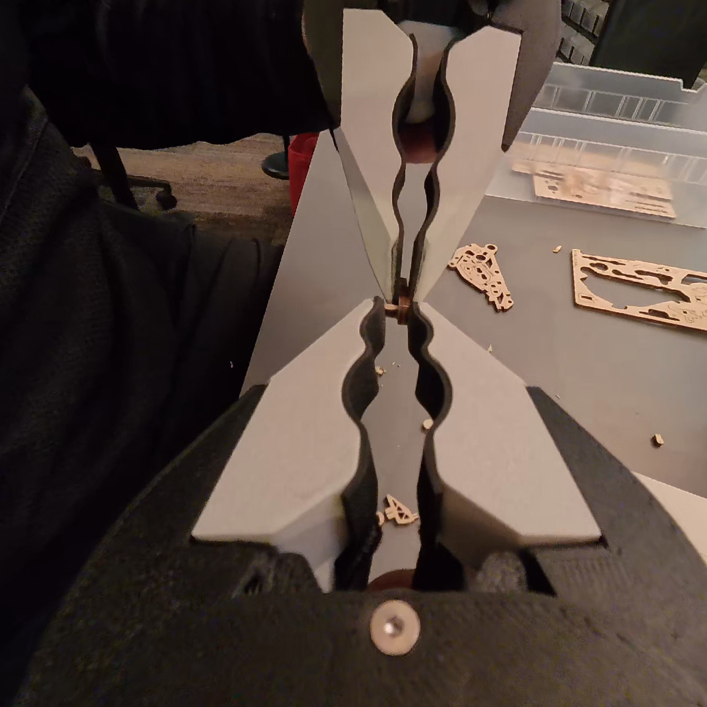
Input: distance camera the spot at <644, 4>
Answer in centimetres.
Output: 48.5 centimetres
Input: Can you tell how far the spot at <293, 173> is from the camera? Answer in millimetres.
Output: 1514 millimetres
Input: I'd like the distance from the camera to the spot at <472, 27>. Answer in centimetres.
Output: 14.2 centimetres
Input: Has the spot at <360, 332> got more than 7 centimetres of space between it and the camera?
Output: yes
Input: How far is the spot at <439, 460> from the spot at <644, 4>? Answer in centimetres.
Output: 72.8 centimetres
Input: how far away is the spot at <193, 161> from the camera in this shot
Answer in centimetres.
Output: 196.8 centimetres
